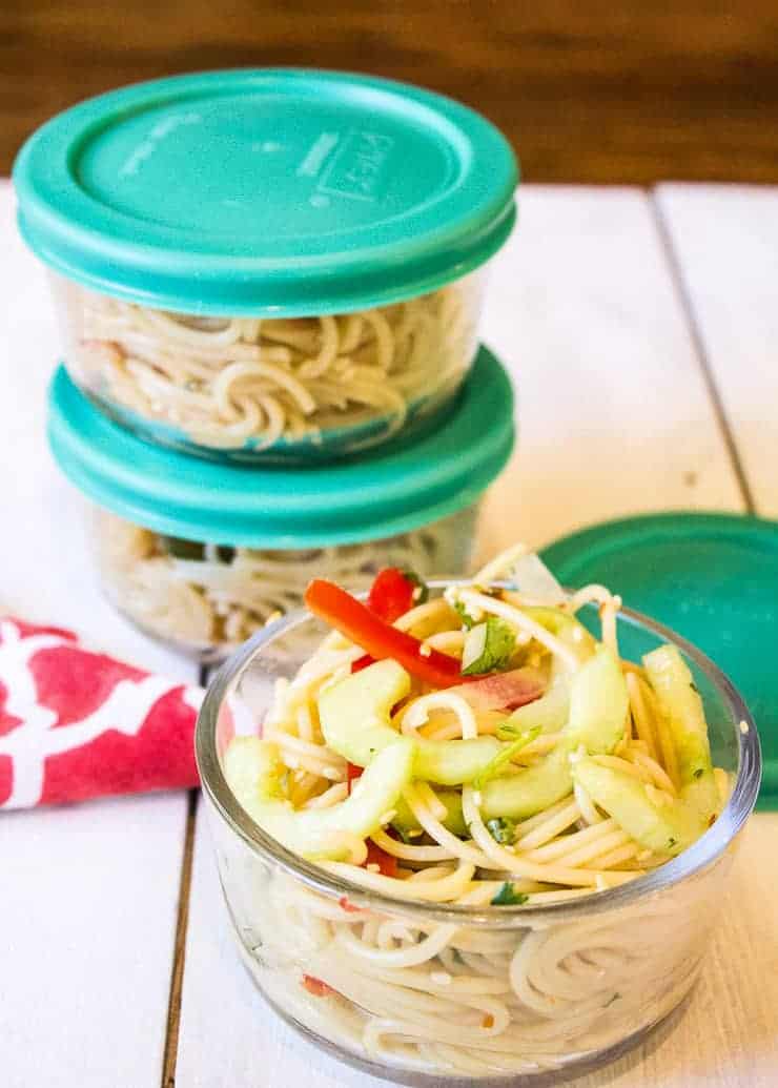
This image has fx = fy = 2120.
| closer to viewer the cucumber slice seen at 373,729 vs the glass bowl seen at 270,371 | cucumber slice |
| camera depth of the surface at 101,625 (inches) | 23.3 |
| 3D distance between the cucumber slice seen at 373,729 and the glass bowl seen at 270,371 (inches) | 4.6 |
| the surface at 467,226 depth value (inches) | 20.9 |
